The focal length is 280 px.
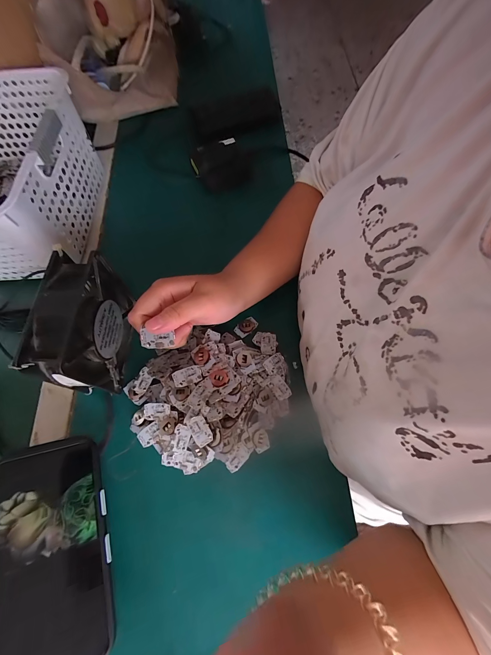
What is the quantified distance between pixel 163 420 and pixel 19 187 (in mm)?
280

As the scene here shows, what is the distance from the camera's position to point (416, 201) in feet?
0.617

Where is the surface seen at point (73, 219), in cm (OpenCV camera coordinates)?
(-23.2, -14.6, 37.1)

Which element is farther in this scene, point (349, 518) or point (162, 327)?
point (349, 518)

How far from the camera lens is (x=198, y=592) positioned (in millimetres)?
252

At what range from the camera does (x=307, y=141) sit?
158.9 centimetres

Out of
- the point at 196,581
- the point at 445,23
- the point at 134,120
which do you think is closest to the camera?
the point at 445,23

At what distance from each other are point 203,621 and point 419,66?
46.6cm

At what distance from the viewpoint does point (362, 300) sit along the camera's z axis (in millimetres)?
232

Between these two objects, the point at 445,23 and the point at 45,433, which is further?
the point at 45,433

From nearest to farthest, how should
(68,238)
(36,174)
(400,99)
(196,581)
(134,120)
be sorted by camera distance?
(400,99) < (196,581) < (36,174) < (68,238) < (134,120)

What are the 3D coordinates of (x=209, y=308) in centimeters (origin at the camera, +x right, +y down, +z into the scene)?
(-3.2, -1.7, 24.6)

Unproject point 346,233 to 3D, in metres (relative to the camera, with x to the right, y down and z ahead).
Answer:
(0.086, -0.081, 0.236)

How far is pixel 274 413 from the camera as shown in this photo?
12.09 inches

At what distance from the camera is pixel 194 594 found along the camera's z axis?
0.825ft

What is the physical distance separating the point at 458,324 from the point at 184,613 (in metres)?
0.324

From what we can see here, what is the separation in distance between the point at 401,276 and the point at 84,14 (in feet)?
2.007

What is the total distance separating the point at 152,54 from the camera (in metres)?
0.420

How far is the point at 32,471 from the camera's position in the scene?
249mm

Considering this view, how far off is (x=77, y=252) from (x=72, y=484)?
0.948 ft

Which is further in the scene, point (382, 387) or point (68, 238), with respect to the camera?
point (68, 238)

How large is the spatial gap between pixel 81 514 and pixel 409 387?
0.296 metres

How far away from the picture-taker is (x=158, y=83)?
487 mm
